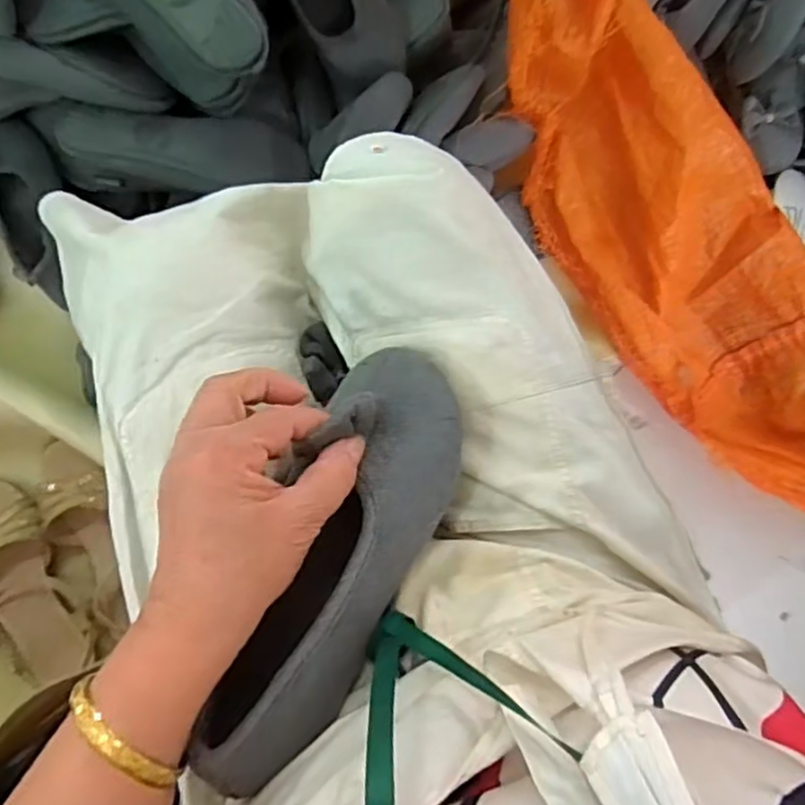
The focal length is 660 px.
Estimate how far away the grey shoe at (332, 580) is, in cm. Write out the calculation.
Edges: (431, 359), (206, 783)
Physical size parallel to the image plane ≈ 25.6 cm
Size in the image = √((431 − 206)² + (783 − 359)²) = 480 px
Depth = focal length × physical size / size in the image = 660 × 25.6 / 480 = 35.2 cm
